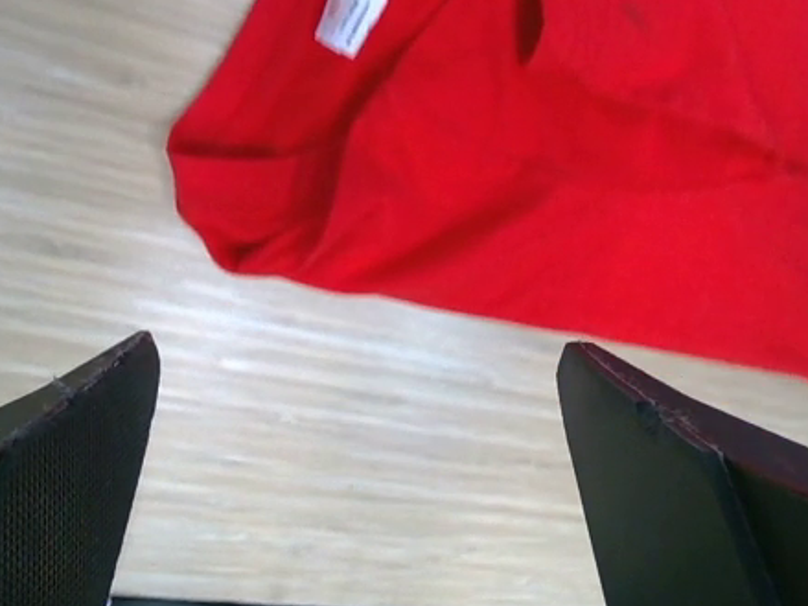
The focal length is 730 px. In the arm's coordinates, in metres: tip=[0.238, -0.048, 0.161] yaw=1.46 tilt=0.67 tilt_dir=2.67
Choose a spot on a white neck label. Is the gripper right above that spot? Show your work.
White neck label: pixel (356, 0)
Going straight down, the gripper lands at: (268, 214)
Offset right in the image ≈ 0.033 m
Offset up in the image ≈ 0.078 m
Image right, in the arm's axes = (cos(yaw), sin(yaw)) = (cos(1.46), sin(1.46)) = (0.111, 0.994)
Image up, in the arm's axes = (-sin(yaw), cos(yaw)) = (-0.994, 0.111)
Move = offset right · image right + offset up · image up = 0.033 · (0.111, 0.994) + 0.078 · (-0.994, 0.111) = (-0.074, 0.041) m
Goal = tip + move = (0.238, -0.048) + (-0.074, 0.041) = (0.164, -0.007) m
Distance to move = √((-0.074)² + 0.041²) = 0.085 m
Lined up (within 0.02 m)? 0.085 ≥ 0.02, so no
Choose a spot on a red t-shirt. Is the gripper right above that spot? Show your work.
Red t-shirt: pixel (650, 96)
Going straight down, the gripper lands at: (268, 214)
Offset right in the image ≈ 0.165 m
Offset up in the image ≈ 0.044 m
Image right, in the arm's axes = (cos(yaw), sin(yaw)) = (cos(1.46), sin(1.46)) = (0.111, 0.994)
Image up, in the arm's axes = (-sin(yaw), cos(yaw)) = (-0.994, 0.111)
Move = offset right · image right + offset up · image up = 0.165 · (0.111, 0.994) + 0.044 · (-0.994, 0.111) = (-0.025, 0.169) m
Goal = tip + move = (0.238, -0.048) + (-0.025, 0.169) = (0.213, 0.121) m
Distance to move = √((-0.025)² + 0.169²) = 0.171 m
Lined up (within 0.02 m)? 0.171 ≥ 0.02, so no
